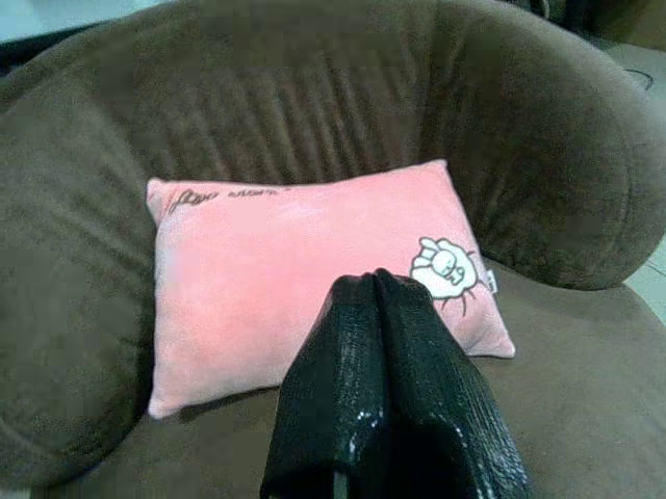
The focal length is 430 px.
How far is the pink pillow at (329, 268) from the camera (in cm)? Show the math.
True span ≈ 36.9 cm
Edges: (156, 298), (475, 243)
Span in the image = √((475 - 156)² + (298 - 243)²) = 324 px
Depth = focal length · true span / span in the image = 430 · 36.9 / 324 = 49.0 cm
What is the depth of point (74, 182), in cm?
47.5
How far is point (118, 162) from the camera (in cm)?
51.0
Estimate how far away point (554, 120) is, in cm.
50.2
